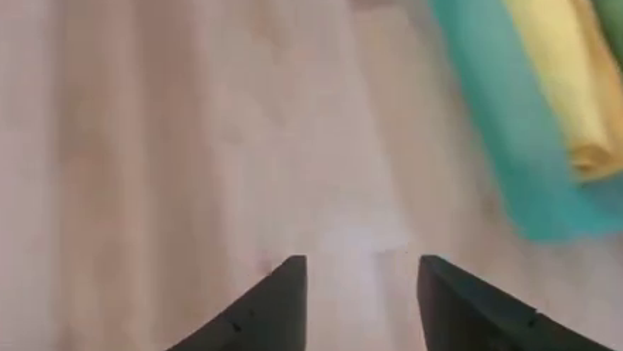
**Question:** Which sits further from the lens, the spot at pixel (x=283, y=27) or the spot at pixel (x=510, y=157)? Reply in plain English.
**Answer:** The spot at pixel (x=283, y=27), by depth.

**Question:** Which sits further from the lens, the spot at pixel (x=504, y=38) or the spot at pixel (x=0, y=0)? Reply in plain English.
**Answer:** The spot at pixel (x=0, y=0), by depth.

**Question:** Which sits further from the lens, the spot at pixel (x=513, y=64) or the spot at pixel (x=51, y=19)? Reply in plain English.
**Answer:** The spot at pixel (x=51, y=19), by depth.

**Question:** Depth reading at the spot at pixel (x=176, y=14)? Reply in plain English.
**Answer:** Estimated at 0.272 m.

**Question:** I'd like to know the distance between the spot at pixel (x=513, y=64) and the spot at pixel (x=176, y=14). Reply in plain English.
**Answer:** Around 0.188 m.

**Question:** How long would a straight line from the spot at pixel (x=0, y=0) to the spot at pixel (x=504, y=38) be? Reply in plain English.
**Answer:** Estimated: 0.280 m.

